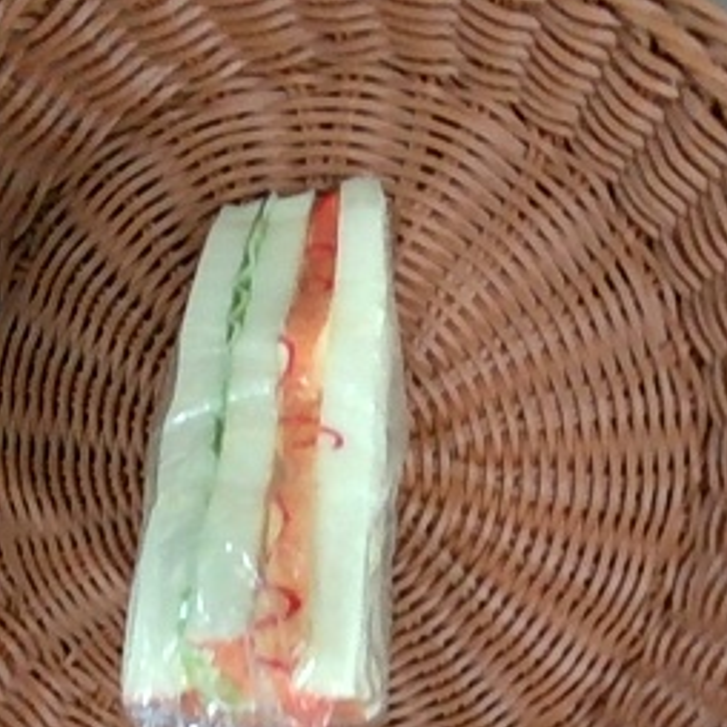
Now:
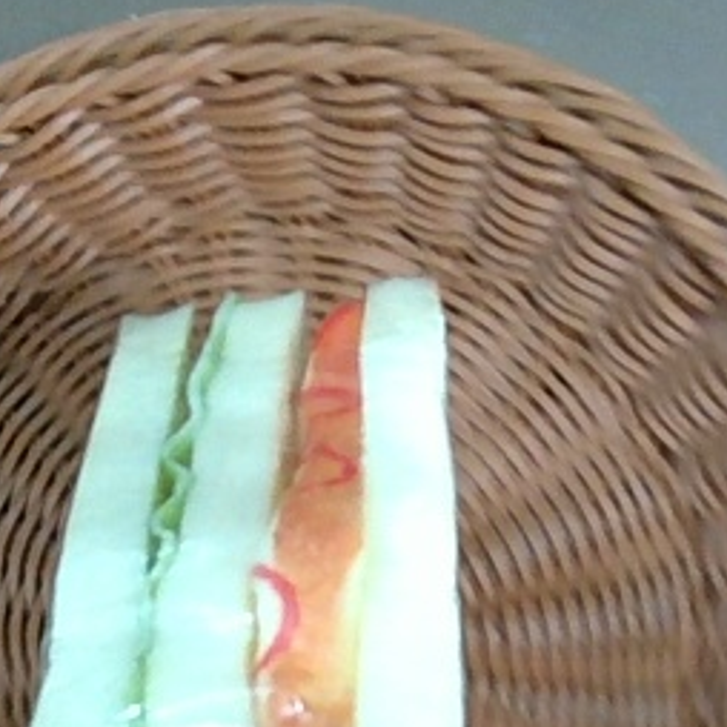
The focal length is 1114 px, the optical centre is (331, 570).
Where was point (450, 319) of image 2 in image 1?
[539, 199]
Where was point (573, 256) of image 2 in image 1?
[659, 163]
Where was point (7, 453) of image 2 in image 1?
[122, 231]
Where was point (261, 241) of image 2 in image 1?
[389, 90]
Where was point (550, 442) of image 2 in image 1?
[601, 329]
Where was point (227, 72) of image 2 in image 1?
out of view
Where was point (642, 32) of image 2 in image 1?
out of view
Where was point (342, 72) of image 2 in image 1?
out of view
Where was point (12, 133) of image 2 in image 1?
out of view
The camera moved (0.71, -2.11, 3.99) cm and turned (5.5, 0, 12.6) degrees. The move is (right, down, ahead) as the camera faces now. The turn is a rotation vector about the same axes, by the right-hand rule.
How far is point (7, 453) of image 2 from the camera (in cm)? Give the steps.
Same point in image 1: (122, 231)
Lens distortion: small
Corrected for the turn = (122, 231) rotated by (-5.5, 0, -12.6) degrees = (71, 396)
Parallax in x = 71 - 7 = 64 px
Pixels from centre = 71 - 331 = -260 px
Depth = (focal length * move right - pixels from centre * move ahead) / parallax = (1114 * 0.71 - (-260) * 3.99) / 64 = (790.94 - (-1037.4)) / 64 = 1828.34 / 64 = 28.6 cm
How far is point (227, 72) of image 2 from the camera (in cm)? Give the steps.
Same point in image 1: out of view, so can't triangulate
Depth: about 23.5 cm
